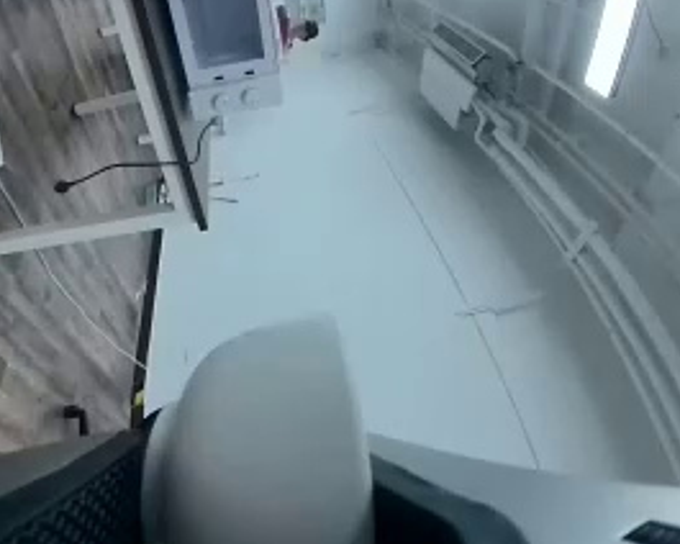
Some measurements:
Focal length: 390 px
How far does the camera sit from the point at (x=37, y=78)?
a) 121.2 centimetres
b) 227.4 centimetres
a
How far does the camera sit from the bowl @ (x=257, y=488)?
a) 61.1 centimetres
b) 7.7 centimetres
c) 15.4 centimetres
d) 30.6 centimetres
b
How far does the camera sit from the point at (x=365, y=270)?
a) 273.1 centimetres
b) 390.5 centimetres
a
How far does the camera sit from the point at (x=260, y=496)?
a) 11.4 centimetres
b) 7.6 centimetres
b
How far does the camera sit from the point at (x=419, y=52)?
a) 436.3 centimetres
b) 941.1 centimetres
a
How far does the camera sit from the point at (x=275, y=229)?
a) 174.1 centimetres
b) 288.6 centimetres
b
